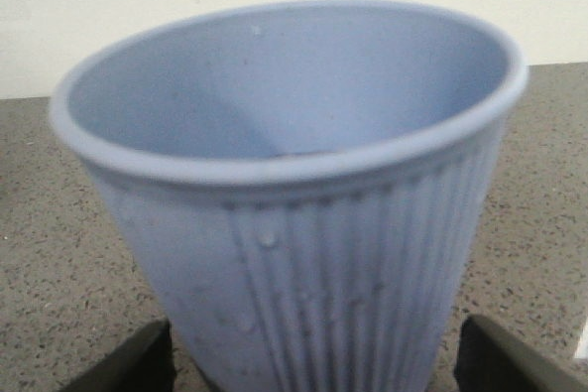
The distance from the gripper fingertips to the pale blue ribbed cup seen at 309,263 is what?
Estimated at 2 in.

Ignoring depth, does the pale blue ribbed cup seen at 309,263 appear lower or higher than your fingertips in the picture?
In the picture, the pale blue ribbed cup seen at 309,263 appears higher than the fingertips.

